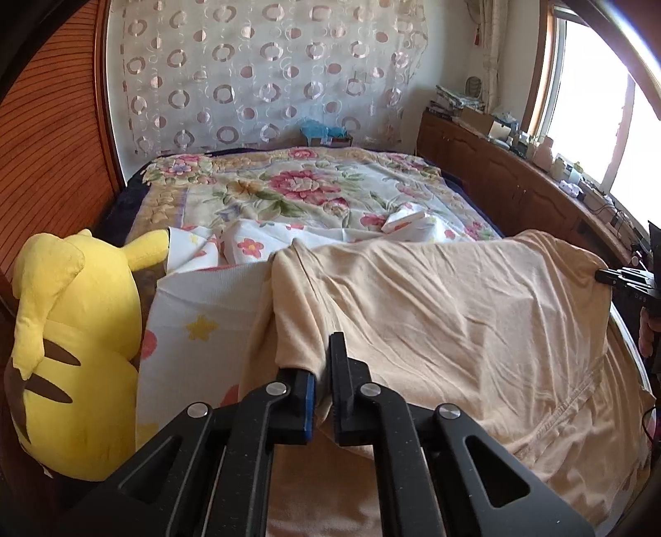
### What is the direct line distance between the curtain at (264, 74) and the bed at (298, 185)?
approximately 112 cm

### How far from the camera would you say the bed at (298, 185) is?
approximately 85 cm

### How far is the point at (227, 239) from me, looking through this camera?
approximately 50 cm

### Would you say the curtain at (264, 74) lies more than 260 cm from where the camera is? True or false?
false

